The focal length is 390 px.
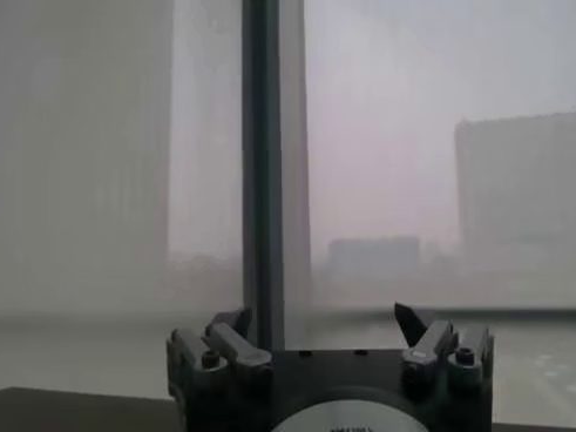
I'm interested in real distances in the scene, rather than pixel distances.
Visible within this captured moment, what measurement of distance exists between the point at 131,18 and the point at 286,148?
0.57 meters

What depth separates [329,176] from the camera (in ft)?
3.01

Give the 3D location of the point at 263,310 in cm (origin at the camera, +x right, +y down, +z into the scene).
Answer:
(-5.7, 22.3, 91.4)

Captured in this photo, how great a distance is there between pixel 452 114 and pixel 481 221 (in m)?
0.24

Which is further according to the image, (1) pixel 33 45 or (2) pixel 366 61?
(1) pixel 33 45

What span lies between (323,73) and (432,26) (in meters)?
0.27

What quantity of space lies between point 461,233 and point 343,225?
0.26 metres

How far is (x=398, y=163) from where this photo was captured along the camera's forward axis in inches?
34.07

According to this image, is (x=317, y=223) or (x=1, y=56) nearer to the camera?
(x=317, y=223)

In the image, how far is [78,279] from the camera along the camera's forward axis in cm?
105.4

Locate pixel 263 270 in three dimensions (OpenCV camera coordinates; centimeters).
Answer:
(-5.8, 13.2, 93.6)

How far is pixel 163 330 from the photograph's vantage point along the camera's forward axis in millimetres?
972

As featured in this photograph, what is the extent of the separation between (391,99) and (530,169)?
0.33 m

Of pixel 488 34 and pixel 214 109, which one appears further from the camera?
pixel 214 109

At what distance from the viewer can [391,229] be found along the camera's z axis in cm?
85.3

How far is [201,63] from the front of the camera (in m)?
1.02

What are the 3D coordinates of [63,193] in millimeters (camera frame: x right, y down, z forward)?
(-612, -62, 1083)

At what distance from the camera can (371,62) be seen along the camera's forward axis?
90.5cm

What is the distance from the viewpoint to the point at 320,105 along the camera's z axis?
93.5 centimetres

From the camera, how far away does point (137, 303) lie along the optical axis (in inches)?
39.51

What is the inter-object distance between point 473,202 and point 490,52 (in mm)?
329
